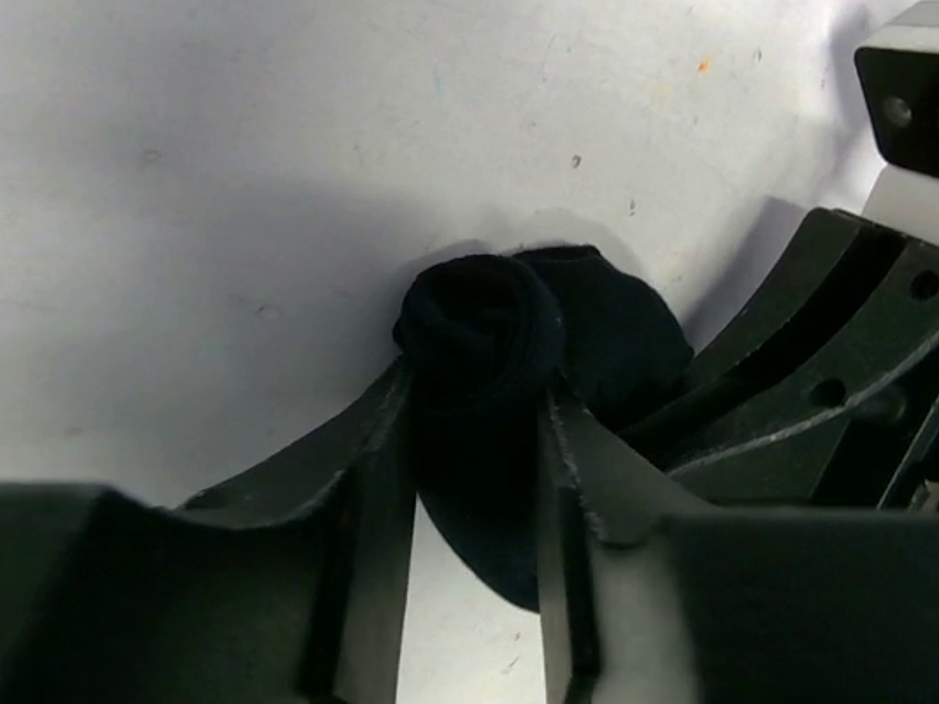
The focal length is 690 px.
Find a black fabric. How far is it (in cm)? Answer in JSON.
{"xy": [487, 330], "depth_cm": 13.9}
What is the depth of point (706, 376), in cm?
18.5
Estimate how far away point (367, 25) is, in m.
0.115
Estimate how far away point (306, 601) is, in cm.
6.5
